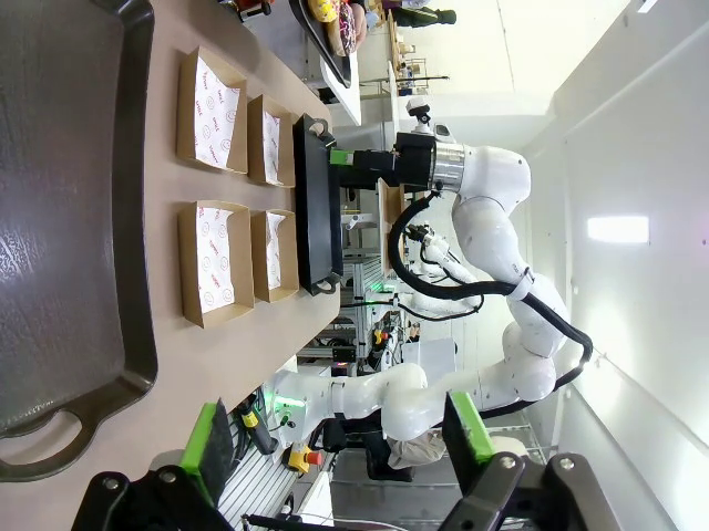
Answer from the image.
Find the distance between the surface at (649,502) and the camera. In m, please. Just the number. 1.75
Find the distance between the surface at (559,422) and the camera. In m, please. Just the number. 3.74
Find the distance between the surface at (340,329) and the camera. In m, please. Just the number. 2.68
